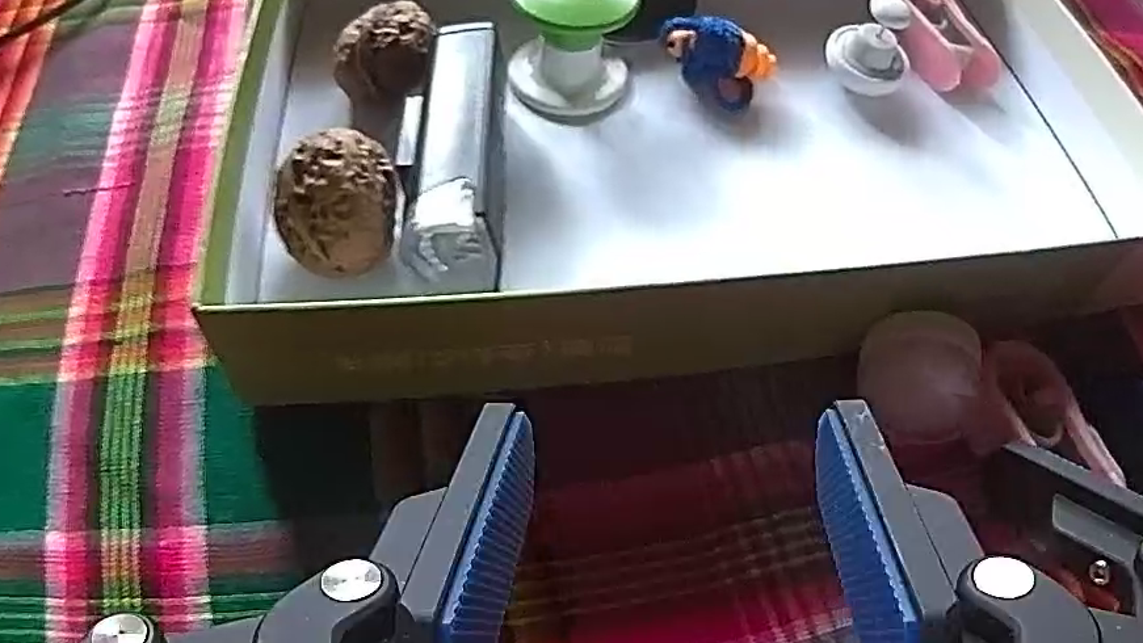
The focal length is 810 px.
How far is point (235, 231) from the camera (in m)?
0.148
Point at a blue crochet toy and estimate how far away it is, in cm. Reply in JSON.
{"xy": [721, 62], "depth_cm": 22.1}
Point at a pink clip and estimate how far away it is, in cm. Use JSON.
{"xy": [946, 50], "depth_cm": 24.0}
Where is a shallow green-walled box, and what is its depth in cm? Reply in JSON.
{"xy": [669, 234], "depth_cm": 19.5}
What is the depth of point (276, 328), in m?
0.127
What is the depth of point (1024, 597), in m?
0.072
